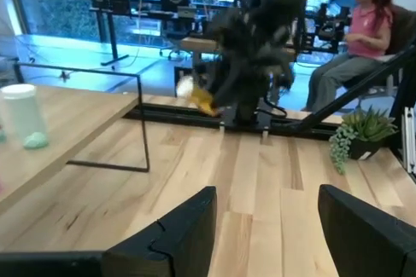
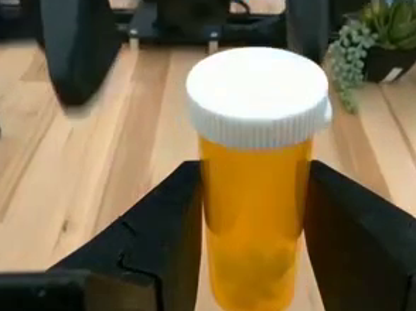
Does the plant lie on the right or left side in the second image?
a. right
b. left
a
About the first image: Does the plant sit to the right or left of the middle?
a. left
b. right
b
